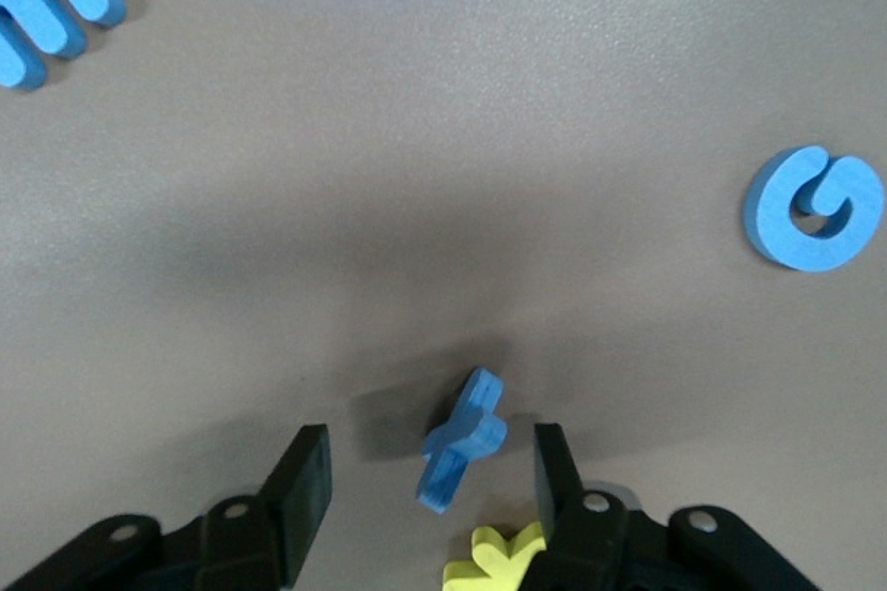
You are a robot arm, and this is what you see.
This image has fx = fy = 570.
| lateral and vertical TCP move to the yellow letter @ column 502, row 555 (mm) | 20 right / 29 down |
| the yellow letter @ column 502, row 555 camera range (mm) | 160 |
